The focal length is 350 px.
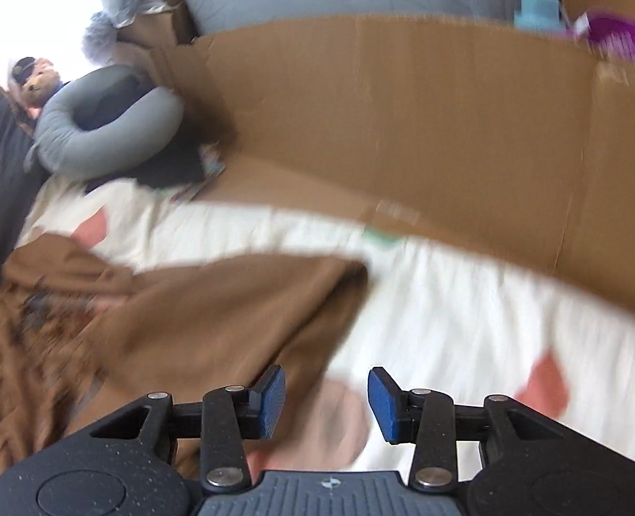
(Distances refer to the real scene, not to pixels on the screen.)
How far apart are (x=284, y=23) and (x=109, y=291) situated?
353 mm

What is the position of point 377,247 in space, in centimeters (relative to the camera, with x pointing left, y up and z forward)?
(-5.7, 1.0, 33.4)

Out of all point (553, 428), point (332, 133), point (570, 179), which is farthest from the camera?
point (332, 133)

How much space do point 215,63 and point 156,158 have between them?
173mm

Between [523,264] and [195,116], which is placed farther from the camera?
[195,116]

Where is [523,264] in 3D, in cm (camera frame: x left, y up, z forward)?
(-19.1, -0.3, 29.0)

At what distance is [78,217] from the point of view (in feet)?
1.435

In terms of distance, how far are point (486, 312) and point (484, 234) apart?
0.090 m

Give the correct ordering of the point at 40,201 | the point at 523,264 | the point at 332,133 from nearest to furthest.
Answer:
the point at 523,264 → the point at 332,133 → the point at 40,201

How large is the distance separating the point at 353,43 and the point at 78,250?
41.1 cm

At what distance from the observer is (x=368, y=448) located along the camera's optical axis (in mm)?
215

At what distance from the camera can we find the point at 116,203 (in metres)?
0.438

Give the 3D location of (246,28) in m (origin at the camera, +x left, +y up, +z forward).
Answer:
(0.088, 0.282, 0.359)

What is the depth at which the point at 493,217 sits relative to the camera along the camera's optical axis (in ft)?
0.956

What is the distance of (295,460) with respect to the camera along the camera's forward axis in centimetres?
22.0

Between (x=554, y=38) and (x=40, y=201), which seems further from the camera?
(x=40, y=201)

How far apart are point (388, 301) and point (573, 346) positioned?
6.32 inches

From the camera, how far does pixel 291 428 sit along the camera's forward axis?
23.8 cm

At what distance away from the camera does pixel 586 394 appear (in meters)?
0.186

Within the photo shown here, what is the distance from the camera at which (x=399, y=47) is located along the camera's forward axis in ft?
0.829

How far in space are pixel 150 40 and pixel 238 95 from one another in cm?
21.8

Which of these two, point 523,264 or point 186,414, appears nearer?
point 186,414

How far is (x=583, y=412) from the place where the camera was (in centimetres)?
17.9
